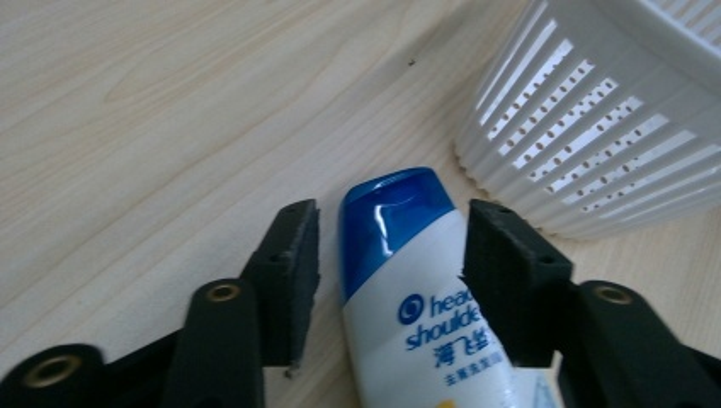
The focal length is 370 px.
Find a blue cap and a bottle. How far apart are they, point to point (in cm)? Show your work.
Blue cap: pixel (393, 204), depth ≈ 13.4 cm
Bottle: pixel (429, 359), depth ≈ 11.3 cm
Difference in the image plane ≈ 4.8 cm
Depth difference = 13.4 - 11.3 = 2.1 cm
Straight-line distance = sqrt(difference in the image plane^2 + depth difference^2) = sqrt(4.8^2 + 2.1^2) = 5.2 cm
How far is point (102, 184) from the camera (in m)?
0.148
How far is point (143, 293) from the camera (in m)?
0.135
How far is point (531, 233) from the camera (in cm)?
8.2
